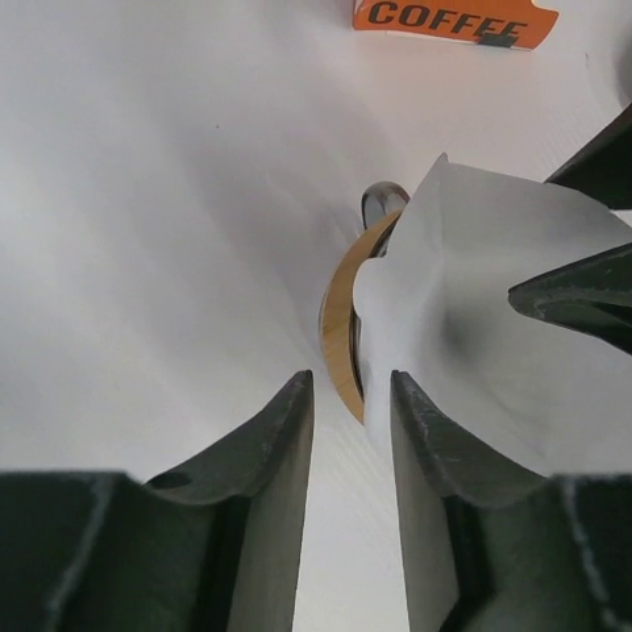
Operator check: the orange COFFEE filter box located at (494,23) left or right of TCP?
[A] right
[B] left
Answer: A
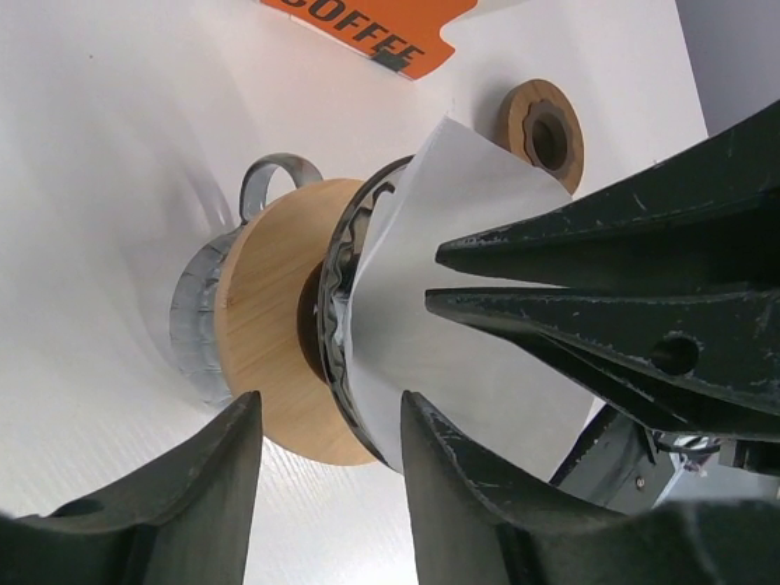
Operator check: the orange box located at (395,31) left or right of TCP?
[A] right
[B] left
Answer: A
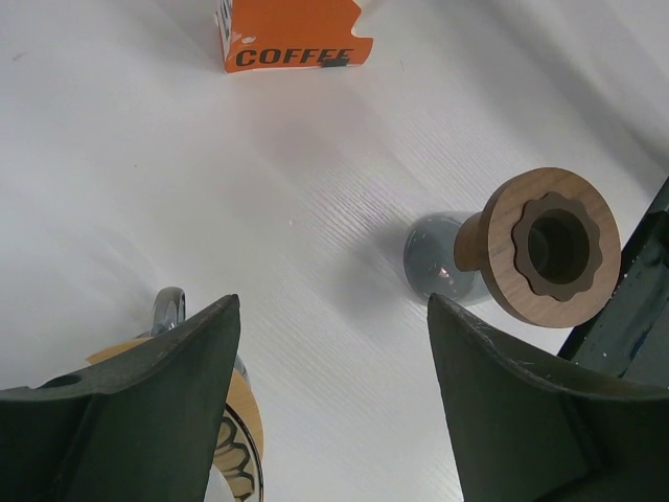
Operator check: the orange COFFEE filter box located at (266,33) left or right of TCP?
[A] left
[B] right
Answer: A
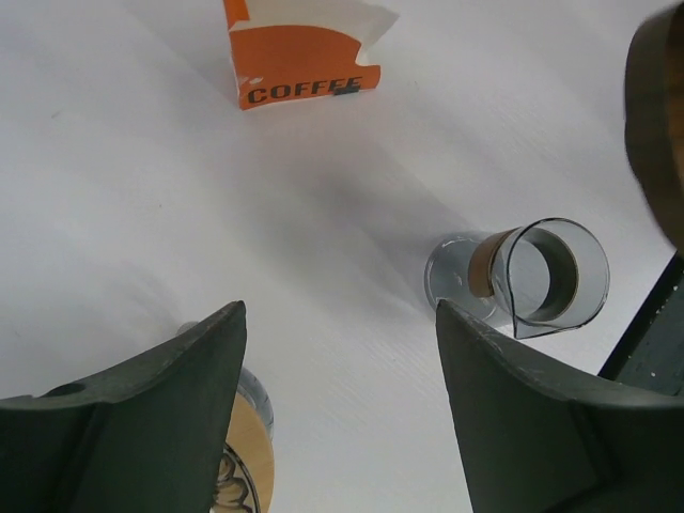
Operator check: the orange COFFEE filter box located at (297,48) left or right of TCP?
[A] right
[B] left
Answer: B
